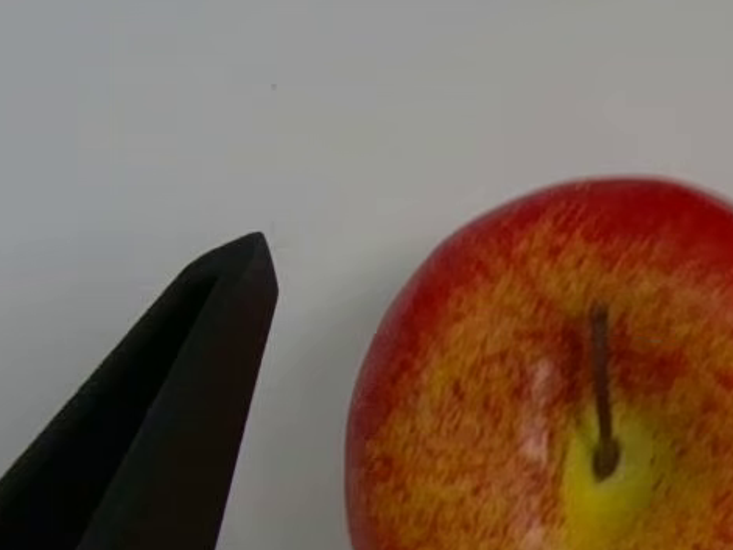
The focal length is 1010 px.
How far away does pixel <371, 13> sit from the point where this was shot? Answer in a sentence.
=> Pixel <371, 13> lies at roughly 0.227 meters from the camera.
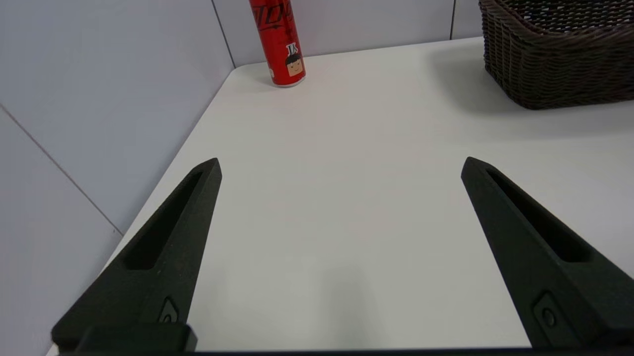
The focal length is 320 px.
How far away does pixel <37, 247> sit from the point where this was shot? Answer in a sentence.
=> Pixel <37, 247> lies at roughly 0.244 meters from the camera.
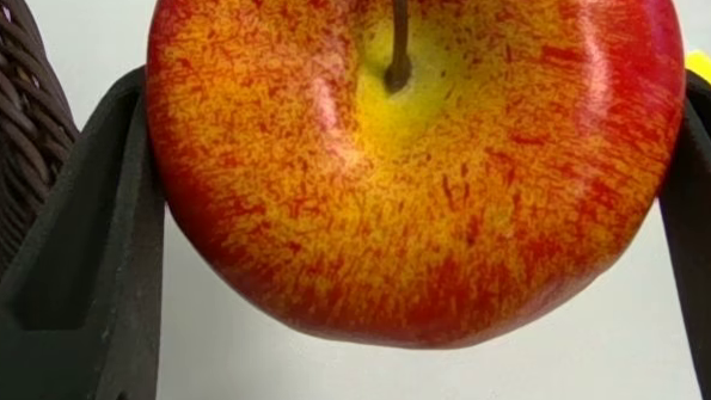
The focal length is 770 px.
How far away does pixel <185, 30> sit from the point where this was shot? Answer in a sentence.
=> Pixel <185, 30> lies at roughly 0.097 meters from the camera.
